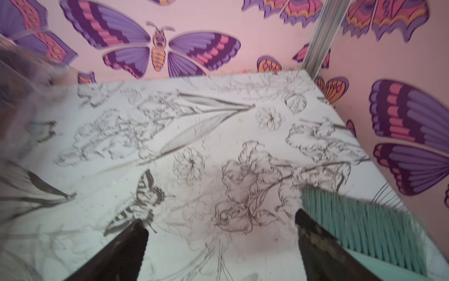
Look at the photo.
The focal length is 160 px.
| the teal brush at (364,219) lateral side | right |
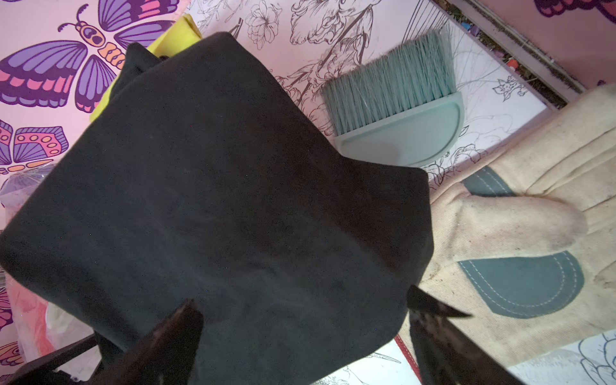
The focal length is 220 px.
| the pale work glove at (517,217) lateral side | right |
